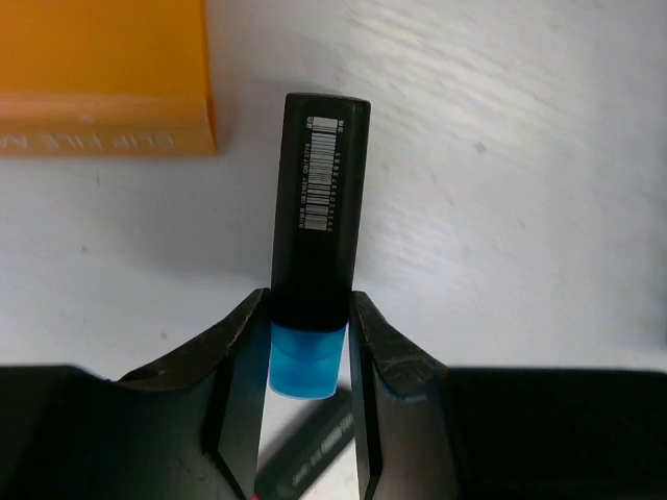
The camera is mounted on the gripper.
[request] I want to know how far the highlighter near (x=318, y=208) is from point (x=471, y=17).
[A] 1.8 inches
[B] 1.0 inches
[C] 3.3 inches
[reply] [C] 3.3 inches
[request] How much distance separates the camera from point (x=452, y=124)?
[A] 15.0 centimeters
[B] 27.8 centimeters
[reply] [A] 15.0 centimeters
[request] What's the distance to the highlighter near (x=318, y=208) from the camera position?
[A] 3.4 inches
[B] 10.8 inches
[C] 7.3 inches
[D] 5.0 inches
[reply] [D] 5.0 inches
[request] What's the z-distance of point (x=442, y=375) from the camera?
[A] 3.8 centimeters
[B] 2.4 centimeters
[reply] [A] 3.8 centimeters
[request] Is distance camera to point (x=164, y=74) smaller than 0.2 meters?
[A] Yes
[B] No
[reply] [A] Yes
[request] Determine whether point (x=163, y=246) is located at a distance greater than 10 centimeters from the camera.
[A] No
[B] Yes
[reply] [B] Yes
